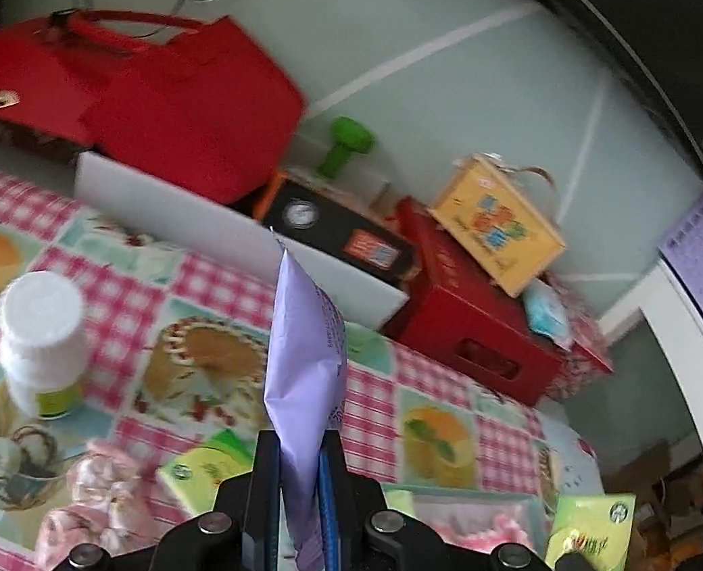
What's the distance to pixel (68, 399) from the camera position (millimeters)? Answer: Depth: 205 mm.
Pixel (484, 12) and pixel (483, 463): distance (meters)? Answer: Just about 0.644 m.
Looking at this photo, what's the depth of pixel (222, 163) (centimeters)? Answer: It's roughly 38.9 cm from the lens.
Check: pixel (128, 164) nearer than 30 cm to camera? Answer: no
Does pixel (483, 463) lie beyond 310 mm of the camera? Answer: yes
